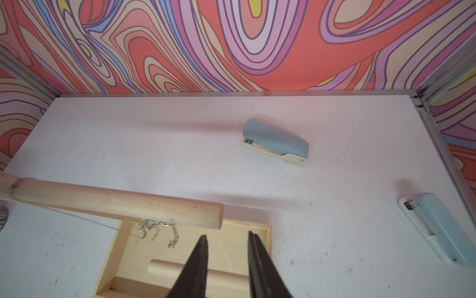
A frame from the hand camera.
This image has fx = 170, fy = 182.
how far ahead of the gripper tips is the blue-grey stapler @ <275, 141> along its axis
Give it in inches.
Answer:
10 inches
What lateral offset do the fingertips have to make up to be aligned with the blue-grey stapler @ <275, 141> in inches?
Answer:
Right 4 inches
